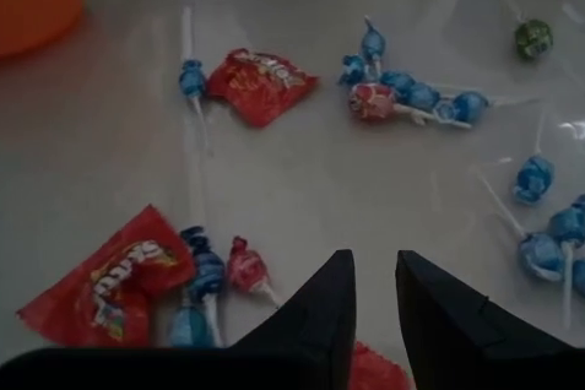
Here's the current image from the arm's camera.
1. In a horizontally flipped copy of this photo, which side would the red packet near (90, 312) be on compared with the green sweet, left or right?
right
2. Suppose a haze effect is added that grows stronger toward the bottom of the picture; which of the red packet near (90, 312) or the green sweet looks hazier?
the red packet
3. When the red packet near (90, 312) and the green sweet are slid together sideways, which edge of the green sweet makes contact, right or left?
left
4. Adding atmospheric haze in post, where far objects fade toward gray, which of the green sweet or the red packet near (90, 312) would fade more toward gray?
the green sweet
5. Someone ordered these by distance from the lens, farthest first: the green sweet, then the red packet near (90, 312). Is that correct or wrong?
correct
